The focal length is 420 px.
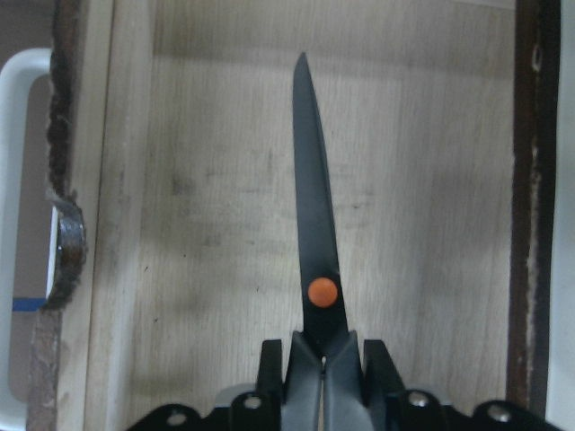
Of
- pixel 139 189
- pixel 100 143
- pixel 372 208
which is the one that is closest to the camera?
pixel 100 143

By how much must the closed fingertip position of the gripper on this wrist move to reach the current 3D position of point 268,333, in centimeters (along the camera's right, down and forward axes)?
(-2.5, 0.7, 6.9)

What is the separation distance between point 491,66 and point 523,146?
0.105m

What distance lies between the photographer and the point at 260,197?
0.228m

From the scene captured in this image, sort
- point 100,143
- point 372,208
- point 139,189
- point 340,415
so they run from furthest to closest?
1. point 372,208
2. point 139,189
3. point 100,143
4. point 340,415

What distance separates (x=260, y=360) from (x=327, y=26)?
18.1cm

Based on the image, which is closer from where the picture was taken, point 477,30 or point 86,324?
point 86,324

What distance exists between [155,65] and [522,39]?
0.566 feet

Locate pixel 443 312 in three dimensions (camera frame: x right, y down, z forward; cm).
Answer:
(8.8, 5.7, 24.2)

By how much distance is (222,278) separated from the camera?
226mm

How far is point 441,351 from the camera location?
24.2 centimetres

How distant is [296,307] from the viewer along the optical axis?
23.1cm

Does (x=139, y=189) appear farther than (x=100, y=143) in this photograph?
Yes

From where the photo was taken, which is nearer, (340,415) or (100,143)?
(340,415)

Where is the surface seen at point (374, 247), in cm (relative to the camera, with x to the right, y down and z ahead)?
(4.7, 1.8, 23.6)

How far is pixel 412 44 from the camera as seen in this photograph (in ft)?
0.774

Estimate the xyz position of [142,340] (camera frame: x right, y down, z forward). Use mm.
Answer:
(-80, 68, 222)

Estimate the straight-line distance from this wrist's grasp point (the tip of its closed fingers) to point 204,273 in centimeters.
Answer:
9.2

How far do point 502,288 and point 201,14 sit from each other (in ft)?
0.757

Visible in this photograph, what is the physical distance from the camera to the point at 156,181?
0.222 metres

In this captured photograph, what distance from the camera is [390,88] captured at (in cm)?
23.5

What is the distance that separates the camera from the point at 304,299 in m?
0.145

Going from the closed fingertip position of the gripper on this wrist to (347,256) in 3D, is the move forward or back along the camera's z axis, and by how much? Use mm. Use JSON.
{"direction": "forward", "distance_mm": 74}

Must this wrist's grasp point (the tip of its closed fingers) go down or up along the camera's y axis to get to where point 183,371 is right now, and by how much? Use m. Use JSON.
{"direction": "down", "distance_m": 0.026}

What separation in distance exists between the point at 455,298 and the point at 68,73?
0.223m

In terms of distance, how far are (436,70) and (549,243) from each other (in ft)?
0.414

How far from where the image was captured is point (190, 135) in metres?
0.223
